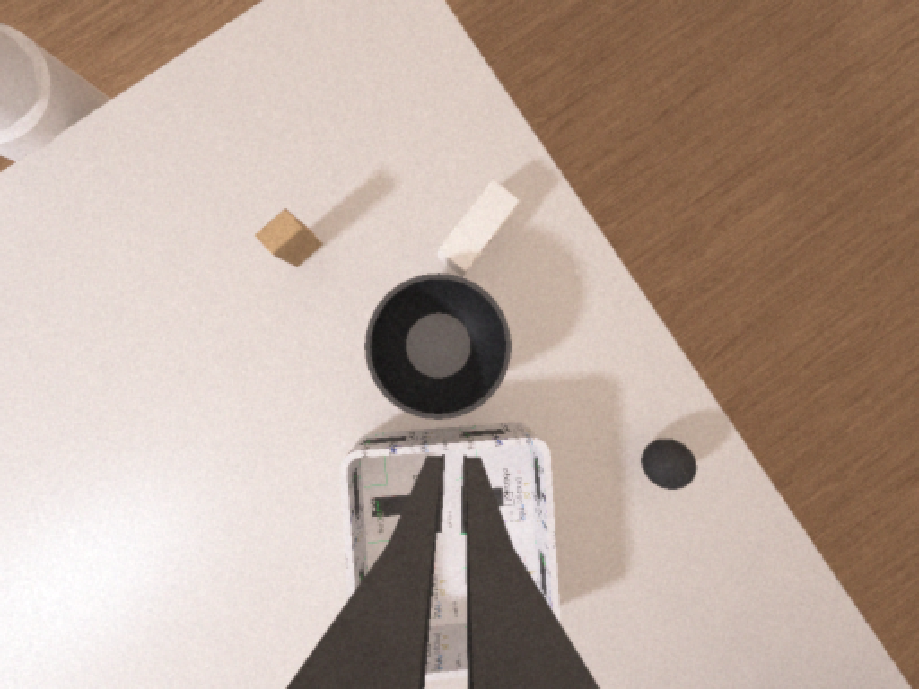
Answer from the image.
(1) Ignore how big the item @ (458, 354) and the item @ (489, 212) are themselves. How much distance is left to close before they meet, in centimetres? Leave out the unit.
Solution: 1
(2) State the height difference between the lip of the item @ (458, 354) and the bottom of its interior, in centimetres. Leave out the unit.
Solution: 5
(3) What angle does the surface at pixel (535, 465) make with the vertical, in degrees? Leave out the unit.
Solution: 3
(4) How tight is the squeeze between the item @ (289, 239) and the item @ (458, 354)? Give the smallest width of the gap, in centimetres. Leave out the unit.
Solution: 7
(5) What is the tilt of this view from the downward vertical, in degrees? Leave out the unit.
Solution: 3
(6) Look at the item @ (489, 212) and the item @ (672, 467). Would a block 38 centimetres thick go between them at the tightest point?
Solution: No
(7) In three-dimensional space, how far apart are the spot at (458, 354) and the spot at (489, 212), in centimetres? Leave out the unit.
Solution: 11
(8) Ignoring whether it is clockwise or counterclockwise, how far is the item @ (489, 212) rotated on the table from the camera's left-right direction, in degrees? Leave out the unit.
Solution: 52
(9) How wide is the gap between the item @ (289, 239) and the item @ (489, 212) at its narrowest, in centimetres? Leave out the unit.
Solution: 9
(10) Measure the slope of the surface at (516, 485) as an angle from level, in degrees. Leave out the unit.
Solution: 0
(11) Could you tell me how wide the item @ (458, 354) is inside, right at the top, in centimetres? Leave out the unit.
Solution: 9
